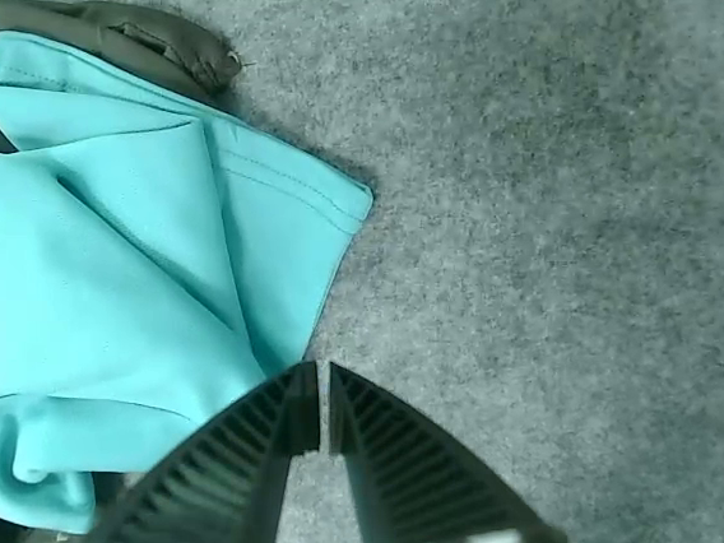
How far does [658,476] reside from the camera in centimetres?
20.4

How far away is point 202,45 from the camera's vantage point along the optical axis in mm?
180

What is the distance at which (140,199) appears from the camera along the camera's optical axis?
0.564 ft

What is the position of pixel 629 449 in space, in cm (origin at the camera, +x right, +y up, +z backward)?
(9.2, -6.1, -20.3)

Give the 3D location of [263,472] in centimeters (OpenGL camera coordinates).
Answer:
(-1.7, -3.4, -9.9)

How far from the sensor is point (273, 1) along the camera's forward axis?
184mm

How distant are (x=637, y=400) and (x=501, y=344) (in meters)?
0.049

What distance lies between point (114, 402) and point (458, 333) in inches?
4.48

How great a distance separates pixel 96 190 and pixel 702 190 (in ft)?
0.606

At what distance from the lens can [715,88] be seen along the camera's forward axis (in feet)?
0.579

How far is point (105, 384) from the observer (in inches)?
6.68

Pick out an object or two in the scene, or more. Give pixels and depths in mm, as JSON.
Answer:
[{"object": "dark olive shirt", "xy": [100, 32], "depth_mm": 174}, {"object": "folded teal shirt", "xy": [110, 268], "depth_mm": 167}]

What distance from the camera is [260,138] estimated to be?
0.181 m

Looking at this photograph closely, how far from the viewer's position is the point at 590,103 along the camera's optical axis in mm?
181

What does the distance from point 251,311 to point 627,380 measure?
12.9cm
